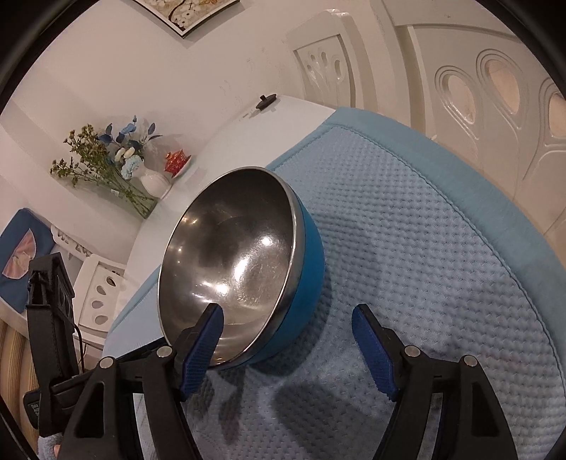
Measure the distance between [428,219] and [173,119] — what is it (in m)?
0.837

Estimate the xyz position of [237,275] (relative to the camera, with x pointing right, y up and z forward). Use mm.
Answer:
(-36, -21, 165)

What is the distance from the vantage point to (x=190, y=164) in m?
0.685

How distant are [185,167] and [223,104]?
268 mm

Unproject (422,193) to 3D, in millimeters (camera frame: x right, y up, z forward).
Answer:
(95, 37, 124)

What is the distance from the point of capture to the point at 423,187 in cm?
12.5

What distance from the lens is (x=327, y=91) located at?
1.421 feet

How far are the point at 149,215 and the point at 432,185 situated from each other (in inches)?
35.96

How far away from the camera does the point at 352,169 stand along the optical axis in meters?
0.172

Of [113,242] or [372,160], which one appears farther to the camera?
[113,242]

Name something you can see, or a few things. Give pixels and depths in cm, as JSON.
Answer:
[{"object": "mat", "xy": [425, 247], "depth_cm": 11.0}, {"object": "bowl", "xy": [240, 255], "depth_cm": 16.8}]

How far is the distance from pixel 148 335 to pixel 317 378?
0.855ft

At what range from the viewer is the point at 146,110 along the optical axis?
0.550m

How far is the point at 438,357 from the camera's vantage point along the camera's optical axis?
0.078 meters

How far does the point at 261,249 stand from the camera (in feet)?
0.532

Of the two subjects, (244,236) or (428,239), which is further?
(244,236)

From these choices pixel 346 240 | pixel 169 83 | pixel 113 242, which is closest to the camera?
pixel 346 240

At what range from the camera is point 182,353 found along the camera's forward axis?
69 millimetres
